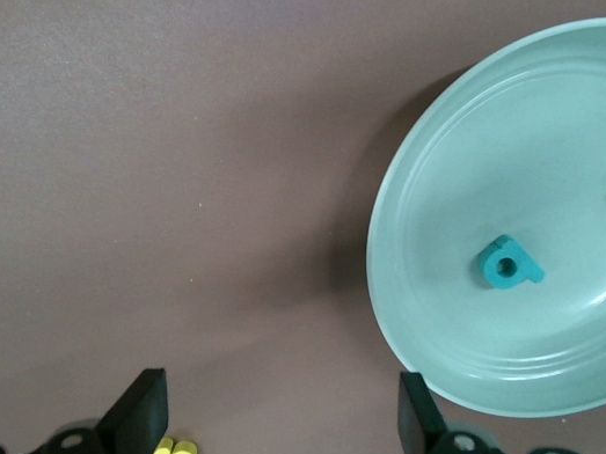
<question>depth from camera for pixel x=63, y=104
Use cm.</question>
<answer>20.3</answer>
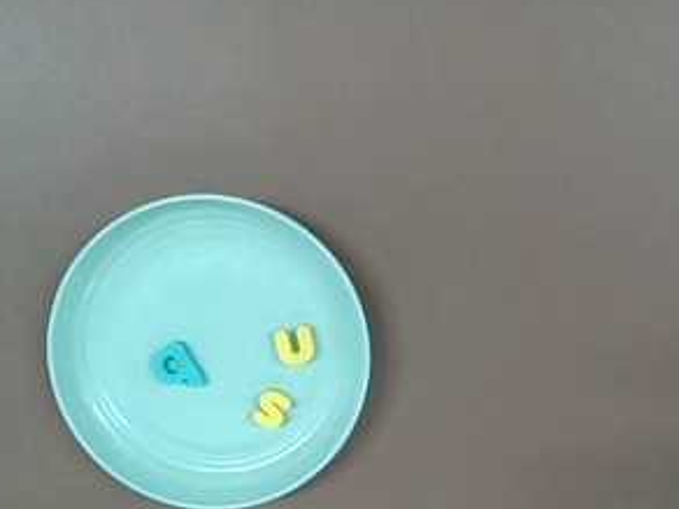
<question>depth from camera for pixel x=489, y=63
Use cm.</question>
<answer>54.6</answer>
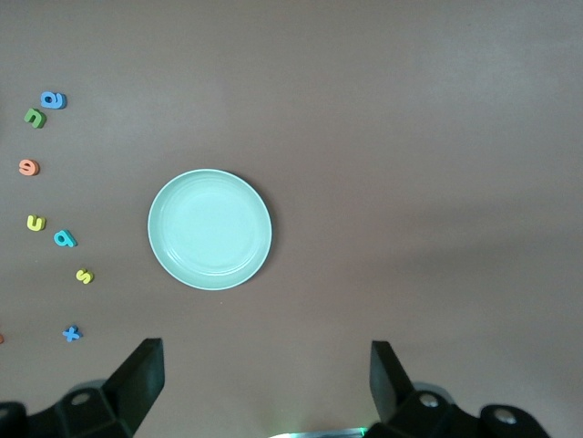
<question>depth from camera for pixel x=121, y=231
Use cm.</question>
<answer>59.0</answer>
